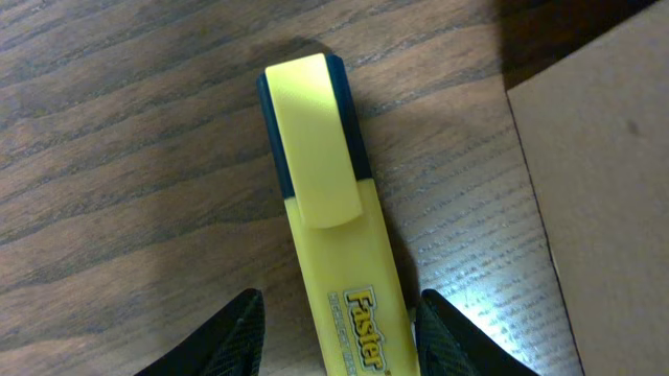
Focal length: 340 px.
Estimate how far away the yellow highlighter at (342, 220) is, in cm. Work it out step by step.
Actual size ≈ 2.3 cm
Edge pixels: (293, 233), (381, 211)
Apparent size = √((381 − 293)² + (233 − 211)²) = 91 px
Distance = focal length × actual size ÷ apparent size = 340 × 2.3 ÷ 91 = 8.6 cm
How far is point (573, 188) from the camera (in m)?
0.08
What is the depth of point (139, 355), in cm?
10.5
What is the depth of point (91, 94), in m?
0.10
